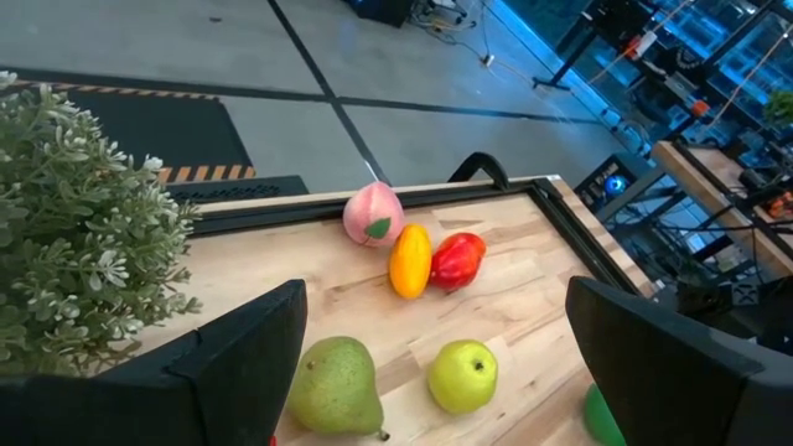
In gripper terms, how much left/right and up/down until the tool tip points at the green pear seen at <335, 404> (cm)? Count right and up as positive. [-6.4, -19.2]
How far forward is the green pear seen at <335, 404>, measured from the fingertips along where the gripper points (cm)? 16.1
